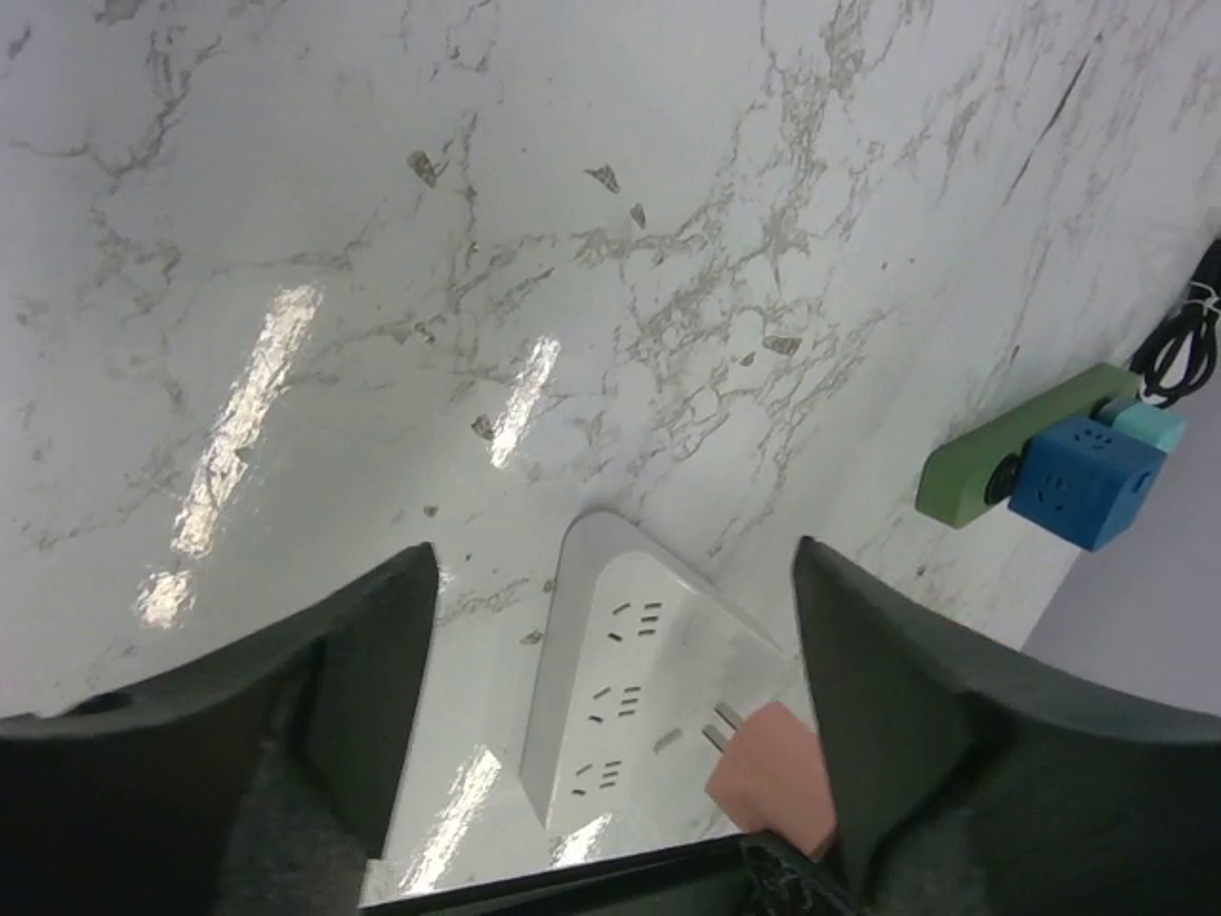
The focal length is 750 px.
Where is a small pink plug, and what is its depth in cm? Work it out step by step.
Location: (769, 781)
Edges: (768, 705), (772, 829)
Size in the image = sqrt((772 - 768)^2 + (829 - 705)^2) = 124 px
Physical size: about 4.0 cm
Depth = focal length * physical size / size in the image = 750 * 4.0 / 124 = 24.2 cm
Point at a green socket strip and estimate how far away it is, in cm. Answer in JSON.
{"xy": [968, 476], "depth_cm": 45.4}
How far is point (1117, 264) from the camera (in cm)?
53.0
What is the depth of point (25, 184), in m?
0.157
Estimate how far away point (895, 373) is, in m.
0.403
